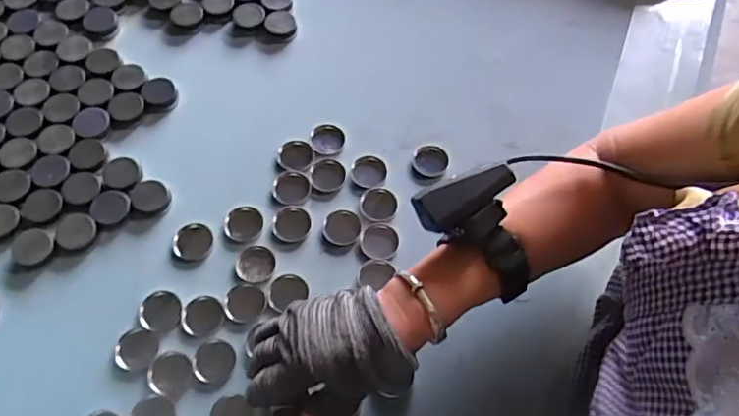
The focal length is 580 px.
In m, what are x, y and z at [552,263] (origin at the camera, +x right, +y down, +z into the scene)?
(0.139, 0.042, 0.436)

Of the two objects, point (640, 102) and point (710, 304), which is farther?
point (640, 102)

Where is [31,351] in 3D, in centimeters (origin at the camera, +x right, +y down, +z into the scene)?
(-26.8, 11.4, 45.6)

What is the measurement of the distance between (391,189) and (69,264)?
28.7cm

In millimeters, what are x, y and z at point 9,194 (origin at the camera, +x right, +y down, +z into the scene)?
(-319, -12, 518)

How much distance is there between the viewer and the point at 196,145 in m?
0.56

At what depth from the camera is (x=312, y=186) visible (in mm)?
537

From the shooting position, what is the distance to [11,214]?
0.51 meters

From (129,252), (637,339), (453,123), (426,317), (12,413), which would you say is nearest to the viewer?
(637,339)

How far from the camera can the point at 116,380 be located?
446 millimetres

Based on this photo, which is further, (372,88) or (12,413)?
(372,88)

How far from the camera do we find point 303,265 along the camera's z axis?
49.9 centimetres

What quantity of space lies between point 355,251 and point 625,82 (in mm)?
338

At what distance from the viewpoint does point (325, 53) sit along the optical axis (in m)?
0.62

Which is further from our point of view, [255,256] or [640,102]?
[640,102]

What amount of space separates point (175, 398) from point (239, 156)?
22.7cm

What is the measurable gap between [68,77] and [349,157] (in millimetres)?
289

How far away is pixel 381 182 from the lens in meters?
0.54

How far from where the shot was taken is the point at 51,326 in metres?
0.47

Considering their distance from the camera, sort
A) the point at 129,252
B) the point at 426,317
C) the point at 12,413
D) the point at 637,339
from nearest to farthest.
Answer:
the point at 637,339 < the point at 426,317 < the point at 12,413 < the point at 129,252

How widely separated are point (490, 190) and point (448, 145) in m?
0.17

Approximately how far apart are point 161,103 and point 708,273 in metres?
0.49

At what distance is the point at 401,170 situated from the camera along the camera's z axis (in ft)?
1.81
